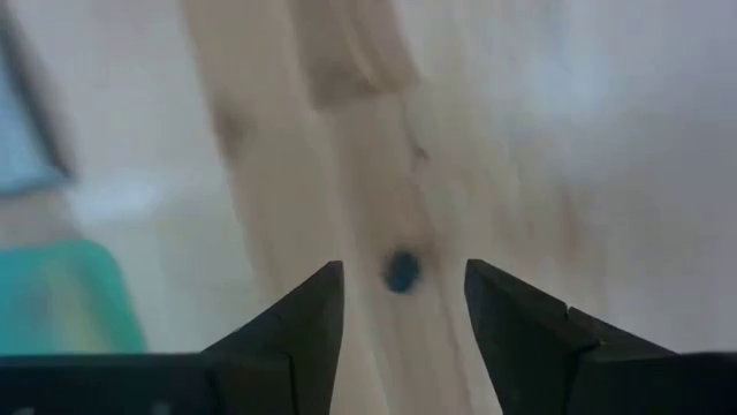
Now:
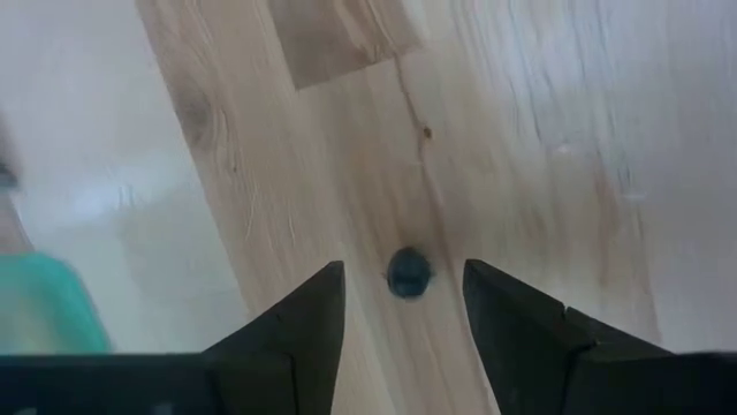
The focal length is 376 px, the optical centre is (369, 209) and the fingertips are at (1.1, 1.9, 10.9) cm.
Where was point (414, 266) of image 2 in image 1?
[407, 267]
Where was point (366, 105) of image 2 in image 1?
[372, 128]
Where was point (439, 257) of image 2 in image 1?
[427, 258]
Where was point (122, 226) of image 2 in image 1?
[159, 222]
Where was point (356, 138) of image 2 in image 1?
[362, 156]
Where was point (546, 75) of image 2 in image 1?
[523, 110]
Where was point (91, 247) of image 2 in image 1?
[131, 239]
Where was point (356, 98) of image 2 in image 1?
[363, 123]
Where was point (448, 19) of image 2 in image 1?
[444, 62]
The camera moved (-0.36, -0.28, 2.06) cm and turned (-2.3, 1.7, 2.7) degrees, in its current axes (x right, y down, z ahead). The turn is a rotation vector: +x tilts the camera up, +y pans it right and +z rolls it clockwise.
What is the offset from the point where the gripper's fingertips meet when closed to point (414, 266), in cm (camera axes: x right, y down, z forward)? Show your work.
Same point in image 1: (407, 267)
Lens distortion: small
Corrected for the turn = (407, 267) rotated by (2.3, -1.7, -2.7) degrees = (398, 250)
Shift in x = 398 - 414 = -16 px
Pixels from centre = 398 - 369 = 29 px
Depth = (focal length * move right - pixels from centre * move ahead) / shift = (376 * (-0.36) - 29 * 2.06) / (-16) = (-135.36 - 59.74) / (-16) = -195.1 / (-16) = 12.2 cm
Right of the camera = (x - centre x) * depth / focal length = (414 - 369) * 12.2 / 376 = 1.5 cm
Down from the camera = (y - centre y) * depth / focal length = (266 - 209) * 12.2 / 376 = 1.8 cm
Offset = (right, down, depth) - fingertips = (1.5, 1.8, 12.2) - (1.1, 1.9, 10.9) = (0.4, -0.1, 1.3) cm
Between the fingers? maybe
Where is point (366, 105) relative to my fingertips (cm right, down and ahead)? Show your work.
Same point in image 1: (372, 128)
Lens distortion: small
Corrected for the turn = (372, 128) rotated by (2.3, -1.7, -2.7) degrees = (357, 112)
Shift in x = 357 - 366 = -9 px, too small to triangulate
Depth by eye ~ 11.3 cm
Right of the camera = (x - centre x) * depth / focal length = (366 - 369) * 11.3 / 376 = -0.1 cm
Down from the camera = (y - centre y) * depth / focal length = (105 - 209) * 11.3 / 376 = -3.1 cm
Offset = (right, down, depth) - fingertips = (-0.1, -3.1, 11.3) - (1.1, 1.9, 10.9) = (-1.2, -5.0, 0.4) cm
Between the fingers? no
